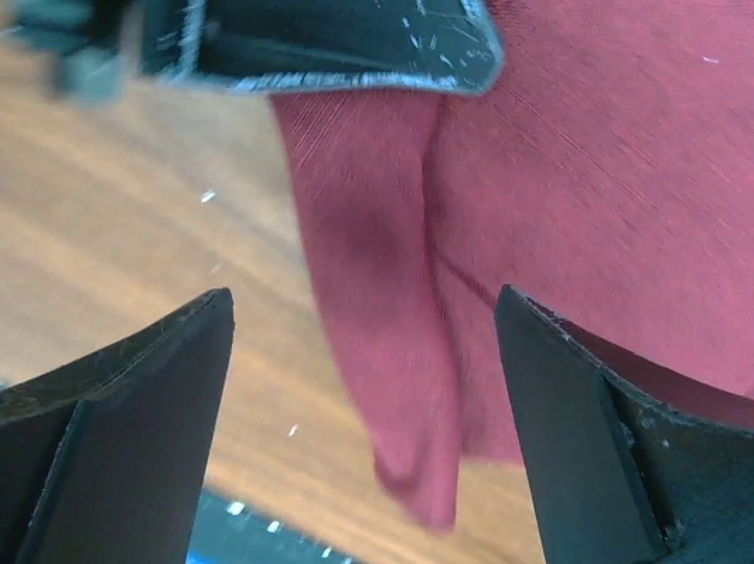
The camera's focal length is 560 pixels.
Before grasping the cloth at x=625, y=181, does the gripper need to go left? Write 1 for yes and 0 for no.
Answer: 0
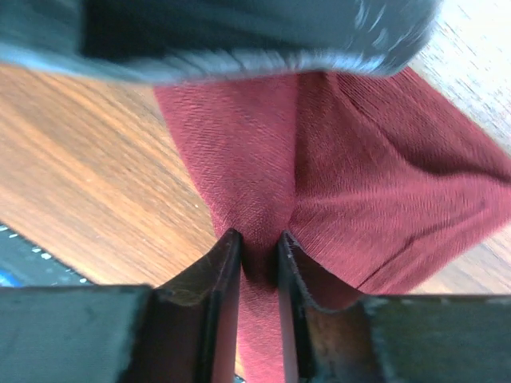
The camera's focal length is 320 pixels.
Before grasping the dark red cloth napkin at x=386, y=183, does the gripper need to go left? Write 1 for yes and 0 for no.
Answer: 0
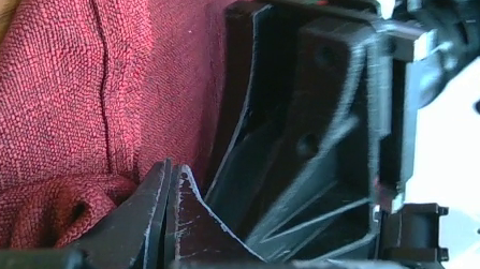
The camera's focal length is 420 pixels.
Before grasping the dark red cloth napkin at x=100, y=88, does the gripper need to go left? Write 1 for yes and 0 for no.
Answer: 1
